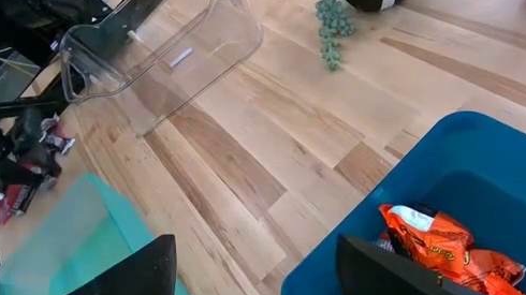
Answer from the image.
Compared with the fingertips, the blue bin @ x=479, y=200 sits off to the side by 18.3 cm right.
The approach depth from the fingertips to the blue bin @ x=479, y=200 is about 15.1 cm.
